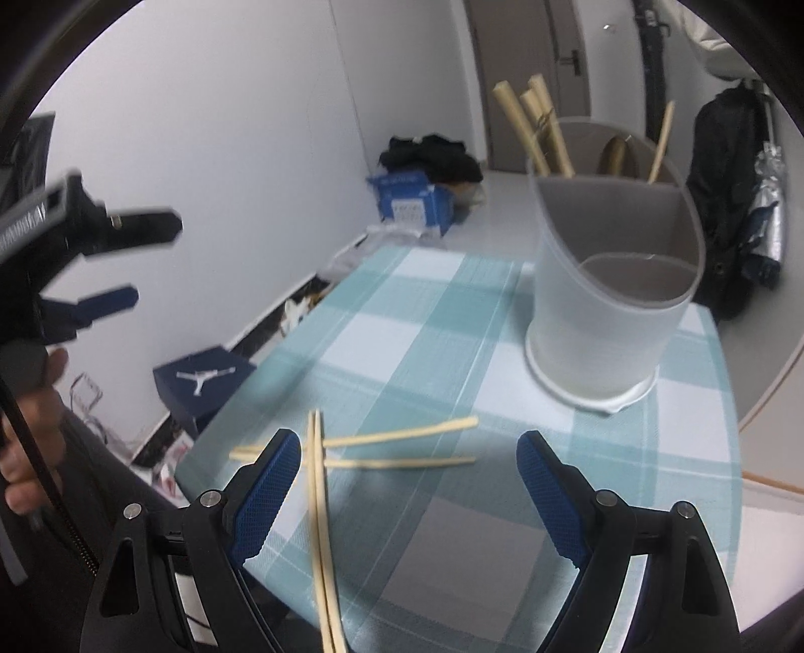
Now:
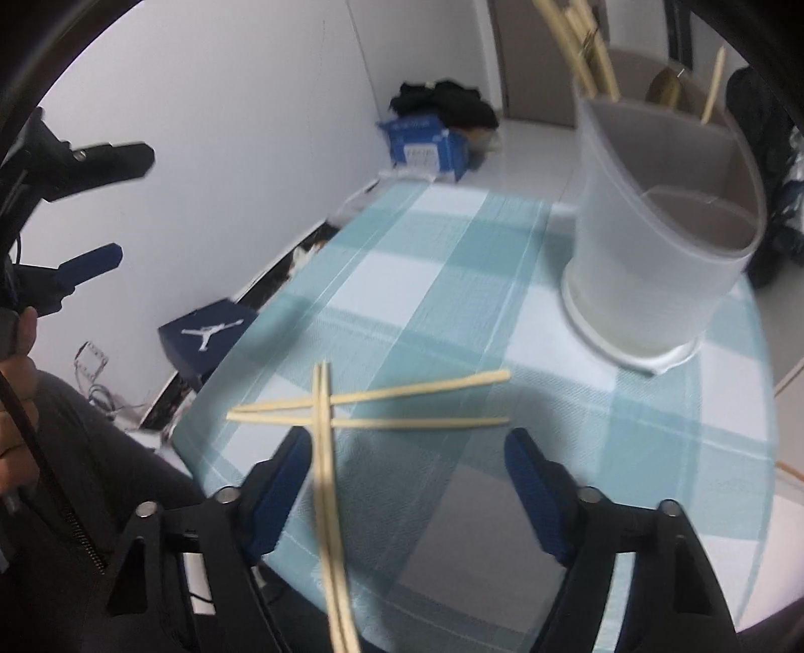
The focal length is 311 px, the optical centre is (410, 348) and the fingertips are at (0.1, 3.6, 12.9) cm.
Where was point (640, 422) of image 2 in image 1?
[597, 456]
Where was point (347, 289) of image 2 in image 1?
[337, 347]
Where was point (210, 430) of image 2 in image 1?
[213, 466]
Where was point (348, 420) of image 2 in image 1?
[339, 461]
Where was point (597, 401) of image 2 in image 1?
[556, 440]
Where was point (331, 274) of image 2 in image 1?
[323, 333]
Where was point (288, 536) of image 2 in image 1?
[284, 559]
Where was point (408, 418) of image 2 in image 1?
[389, 459]
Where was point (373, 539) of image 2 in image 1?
[360, 562]
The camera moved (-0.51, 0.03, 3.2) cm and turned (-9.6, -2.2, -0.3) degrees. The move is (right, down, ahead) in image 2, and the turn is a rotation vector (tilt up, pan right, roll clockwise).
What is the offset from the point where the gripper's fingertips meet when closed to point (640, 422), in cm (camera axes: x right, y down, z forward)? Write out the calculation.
Match in image 1: (597, 456)
Lens distortion: too large to triangulate
Depth ≈ 13.9 cm
Right of the camera ≈ 13.3 cm
Down from the camera ≈ 4.3 cm
Offset = (right, down, depth) - fingertips = (13.3, 4.3, 13.9) - (0.1, 3.6, 12.9) = (13.2, 0.7, 1.0) cm
Between the fingers? no
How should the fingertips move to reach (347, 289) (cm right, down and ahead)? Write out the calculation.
Match in image 1: (337, 347)
Lens distortion: small
With the camera's turn undone = (337, 347) rotated by (9.6, 2.2, 0.3) degrees = (349, 294)
Shift in y = 294 - 289 = 5 px, too small to triangulate
Depth ≈ 24.6 cm
Right of the camera ≈ -5.2 cm
Down from the camera ≈ -4.8 cm
Offset = (right, down, depth) - fingertips = (-5.2, -4.8, 24.6) - (0.1, 3.6, 12.9) = (-5.3, -8.4, 11.7) cm
Between the fingers? no
